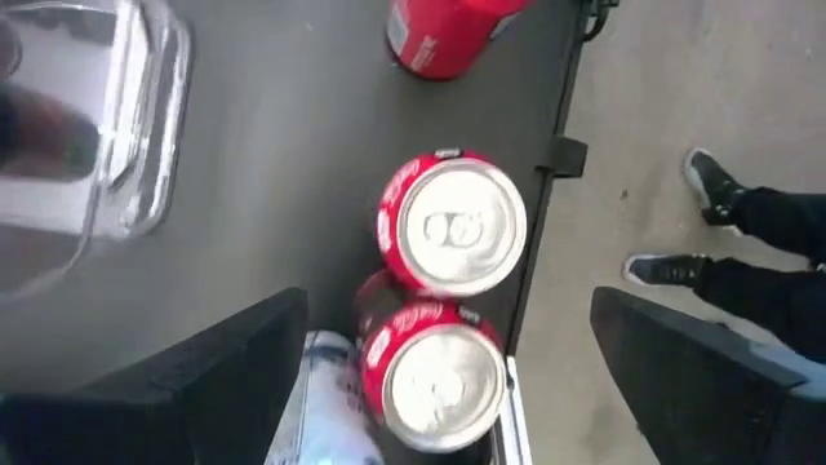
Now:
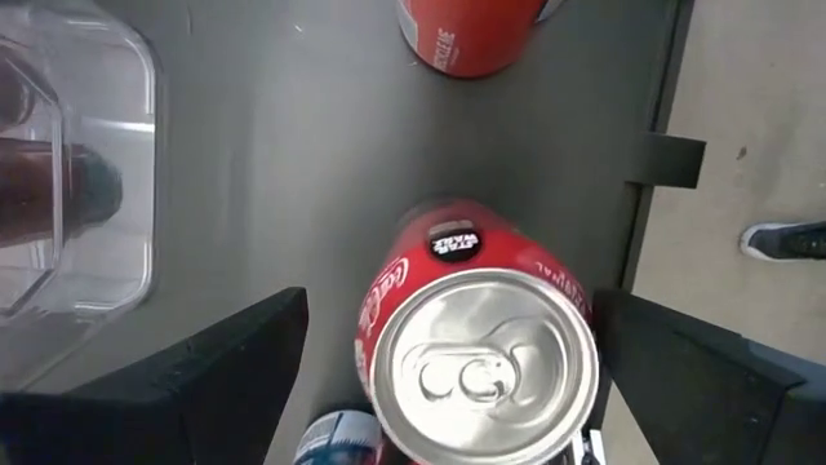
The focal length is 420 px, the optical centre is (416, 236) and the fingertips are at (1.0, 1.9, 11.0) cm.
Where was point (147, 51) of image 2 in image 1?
[187, 35]
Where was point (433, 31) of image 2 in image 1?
[419, 37]
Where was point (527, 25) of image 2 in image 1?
[484, 41]
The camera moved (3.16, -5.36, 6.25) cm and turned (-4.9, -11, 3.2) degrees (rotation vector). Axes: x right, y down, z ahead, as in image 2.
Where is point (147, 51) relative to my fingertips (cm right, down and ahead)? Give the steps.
Match in image 1: (187, 35)
Lens distortion: small
Corrected for the turn = (187, 35) rotated by (4.9, 11, -3.2) degrees = (265, 19)
Disparity in x = 265 - 147 = 118 px
Pixels from centre = 265 - 416 = -151 px
Depth = (focal length * move right - pixels from centre * move ahead) / disparity = (420 * 3.16 - (-151) * 6.25) / 118 = (1327.2 - (-943.75)) / 118 = 2270.95 / 118 = 19.2 cm
Right of the camera ~ -12.5 cm
Down from the camera ~ -8.6 cm
Offset = (right, down, depth) - fingertips = (-12.5, -8.6, 19.2) - (1.0, 1.9, 11.0) = (-13.5, -10.5, 8.2) cm
Between the fingers? no
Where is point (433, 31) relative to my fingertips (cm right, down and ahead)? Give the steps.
Match in image 1: (419, 37)
Lens distortion: small
Corrected for the turn = (419, 37) rotated by (4.9, 11, -3.2) degrees = (490, -15)
Disparity in x = 490 - 433 = 57 px
Pixels from centre = 490 - 416 = 74 px
Depth = (focal length * move right - pixels from centre * move ahead) / disparity = (420 * 3.16 - 74 * 6.25) / 57 = (1327.2 - 462.5) / 57 = 864.7 / 57 = 15.2 cm
Right of the camera = (x - centre x) * depth / focal length = (433 - 416) * 15.2 / 420 = 0.6 cm
Down from the camera = (y - centre y) * depth / focal length = (31 - 236) * 15.2 / 420 = -7.4 cm
Offset = (right, down, depth) - fingertips = (0.6, -7.4, 15.2) - (1.0, 1.9, 11.0) = (-0.4, -9.3, 4.2) cm
Between the fingers? no
